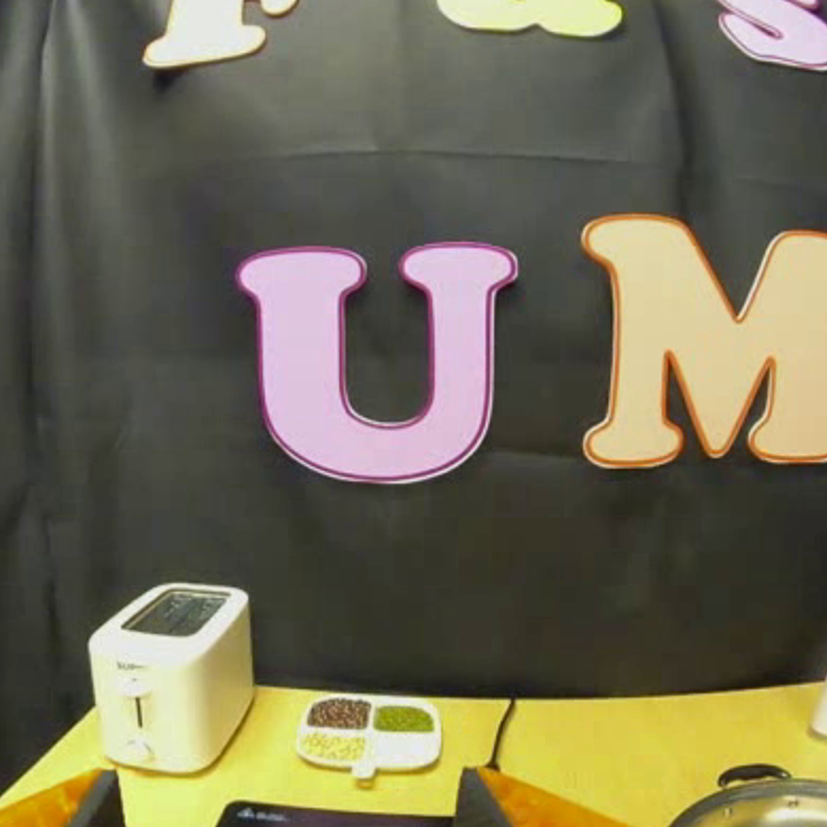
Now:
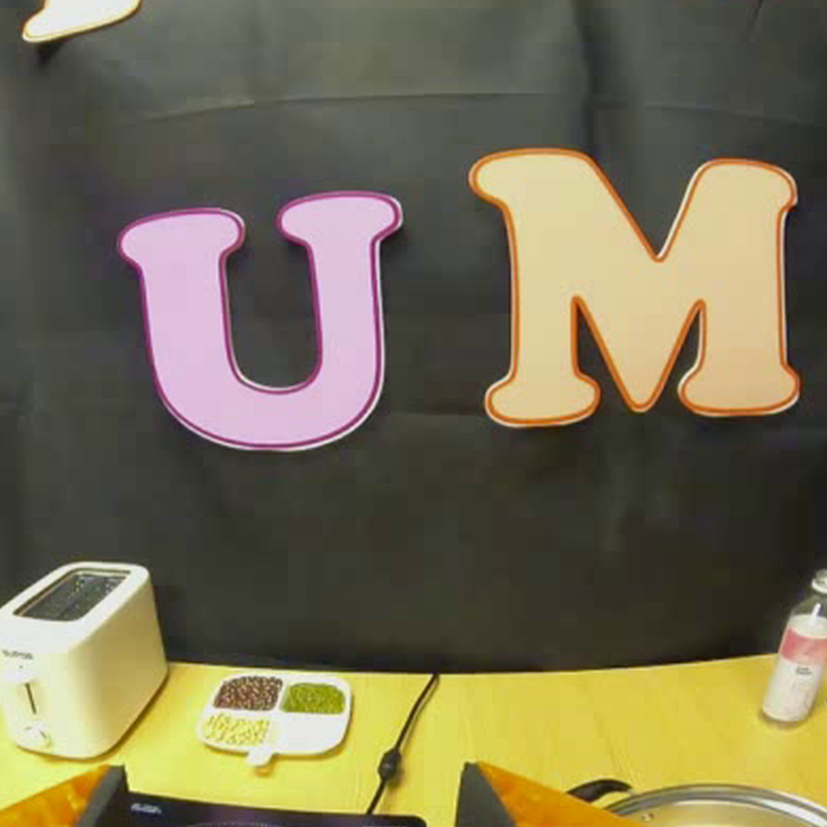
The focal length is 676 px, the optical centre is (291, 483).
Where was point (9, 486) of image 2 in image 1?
[103, 505]
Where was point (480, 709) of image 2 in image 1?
[557, 729]
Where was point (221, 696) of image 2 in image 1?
[313, 716]
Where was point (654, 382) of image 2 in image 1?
[728, 431]
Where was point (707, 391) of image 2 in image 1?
[772, 440]
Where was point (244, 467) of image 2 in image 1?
[345, 498]
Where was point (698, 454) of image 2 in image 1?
[761, 497]
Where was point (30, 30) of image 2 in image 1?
[151, 55]
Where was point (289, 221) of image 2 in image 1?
[411, 267]
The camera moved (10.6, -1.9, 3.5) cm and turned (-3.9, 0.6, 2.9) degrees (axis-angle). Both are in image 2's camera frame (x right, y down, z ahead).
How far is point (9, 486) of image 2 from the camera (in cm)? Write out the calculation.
Same point in image 1: (103, 505)
Lens distortion: too large to triangulate
Depth by eye ~ 77.5 cm
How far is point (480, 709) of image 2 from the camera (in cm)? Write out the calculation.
Same point in image 1: (557, 729)
Lens distortion: too large to triangulate
Depth by eye ~ 65.6 cm
